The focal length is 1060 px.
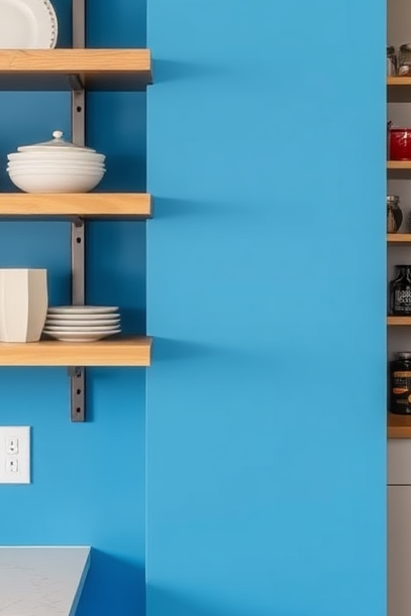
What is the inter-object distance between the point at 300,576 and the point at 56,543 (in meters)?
0.47

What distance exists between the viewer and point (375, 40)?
1.88 m

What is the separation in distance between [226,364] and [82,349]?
0.28m

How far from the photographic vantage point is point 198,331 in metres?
1.89

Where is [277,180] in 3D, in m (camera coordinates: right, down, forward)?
(0.13, -0.22, 1.88)

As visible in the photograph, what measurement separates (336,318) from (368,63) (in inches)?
17.8

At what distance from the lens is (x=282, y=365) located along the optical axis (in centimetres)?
190

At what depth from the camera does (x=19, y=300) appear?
1762mm

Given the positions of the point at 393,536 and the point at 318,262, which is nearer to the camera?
the point at 318,262

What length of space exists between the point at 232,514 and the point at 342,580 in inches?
9.0

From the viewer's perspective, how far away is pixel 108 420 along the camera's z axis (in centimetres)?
203

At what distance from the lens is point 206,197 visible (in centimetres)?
188

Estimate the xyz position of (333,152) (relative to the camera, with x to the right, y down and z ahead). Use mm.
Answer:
(226, -274, 1881)

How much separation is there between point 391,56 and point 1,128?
74.6 inches

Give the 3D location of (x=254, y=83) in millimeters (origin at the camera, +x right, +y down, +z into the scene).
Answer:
(87, -397, 1876)

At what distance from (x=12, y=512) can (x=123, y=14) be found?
98 cm

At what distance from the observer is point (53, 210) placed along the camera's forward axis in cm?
174

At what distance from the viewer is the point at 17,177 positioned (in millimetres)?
1772

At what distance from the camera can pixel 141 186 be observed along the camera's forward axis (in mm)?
2043
